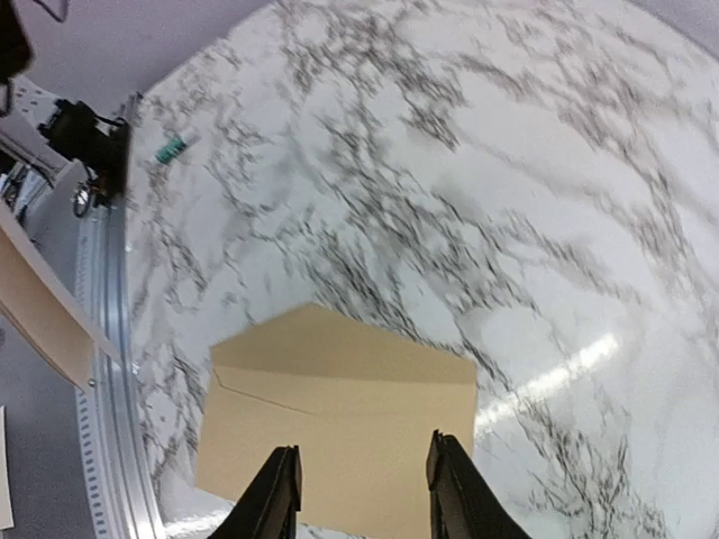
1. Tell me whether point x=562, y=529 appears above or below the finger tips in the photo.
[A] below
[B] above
[A] below
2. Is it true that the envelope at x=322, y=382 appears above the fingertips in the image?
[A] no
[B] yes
[B] yes
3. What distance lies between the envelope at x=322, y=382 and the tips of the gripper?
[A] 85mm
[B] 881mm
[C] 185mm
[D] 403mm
[C] 185mm
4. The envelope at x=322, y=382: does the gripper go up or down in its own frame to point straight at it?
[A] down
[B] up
[A] down
